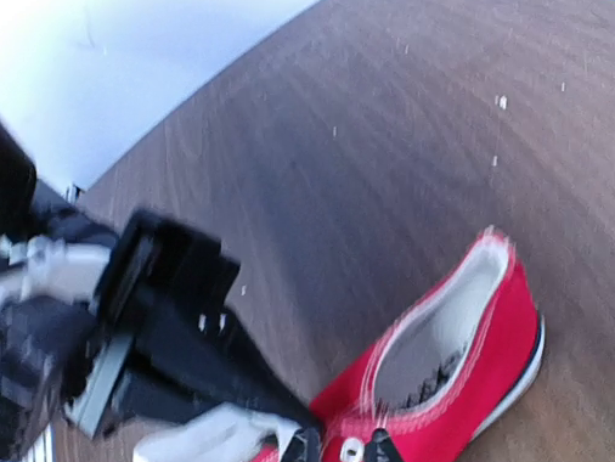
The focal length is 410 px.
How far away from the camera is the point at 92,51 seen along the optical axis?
1.681 feet

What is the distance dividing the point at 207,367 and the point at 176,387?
18 mm

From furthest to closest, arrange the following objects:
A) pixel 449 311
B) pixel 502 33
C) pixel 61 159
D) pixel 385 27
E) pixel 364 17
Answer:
pixel 61 159 > pixel 364 17 > pixel 385 27 > pixel 502 33 > pixel 449 311

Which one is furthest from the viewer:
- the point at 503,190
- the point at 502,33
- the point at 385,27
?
the point at 385,27

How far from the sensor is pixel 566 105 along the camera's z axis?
9.34 inches

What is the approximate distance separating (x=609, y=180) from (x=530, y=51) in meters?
0.141

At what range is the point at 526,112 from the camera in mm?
253

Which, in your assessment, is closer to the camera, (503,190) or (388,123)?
(503,190)

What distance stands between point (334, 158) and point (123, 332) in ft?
0.749

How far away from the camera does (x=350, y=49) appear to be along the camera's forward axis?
0.404m

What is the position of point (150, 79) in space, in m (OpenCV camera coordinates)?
(-0.240, -0.226, 0.564)

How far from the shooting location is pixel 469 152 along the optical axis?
26.3cm

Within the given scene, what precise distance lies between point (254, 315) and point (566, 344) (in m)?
0.204

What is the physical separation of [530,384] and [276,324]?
166 millimetres

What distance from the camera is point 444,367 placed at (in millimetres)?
166

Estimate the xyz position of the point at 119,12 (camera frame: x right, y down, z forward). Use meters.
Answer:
(-0.270, -0.304, 0.486)

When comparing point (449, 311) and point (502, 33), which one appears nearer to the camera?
point (449, 311)

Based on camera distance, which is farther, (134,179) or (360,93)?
(134,179)

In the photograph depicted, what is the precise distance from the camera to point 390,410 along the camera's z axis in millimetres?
155

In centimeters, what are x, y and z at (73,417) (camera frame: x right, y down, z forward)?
(-9.6, 7.6, 13.8)

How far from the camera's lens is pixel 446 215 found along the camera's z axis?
24.9 centimetres

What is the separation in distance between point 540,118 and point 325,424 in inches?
9.27

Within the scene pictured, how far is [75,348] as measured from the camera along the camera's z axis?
0.094m
